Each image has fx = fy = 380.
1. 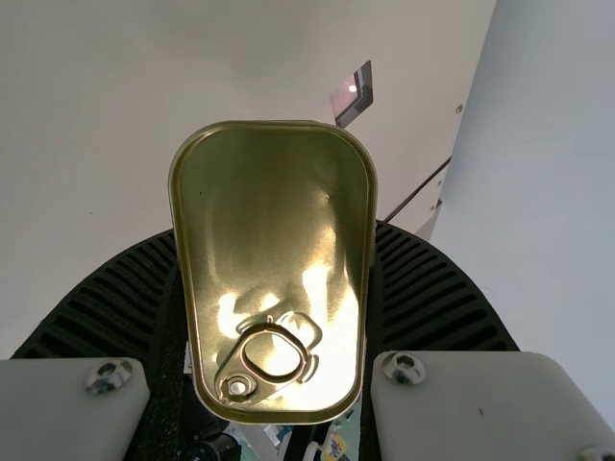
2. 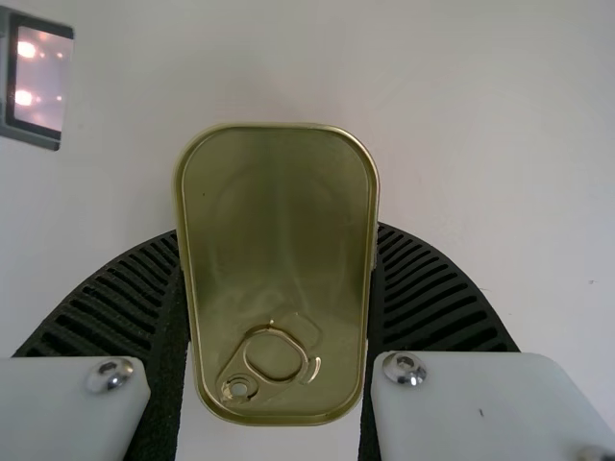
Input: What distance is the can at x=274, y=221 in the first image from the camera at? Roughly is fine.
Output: About 104 millimeters.
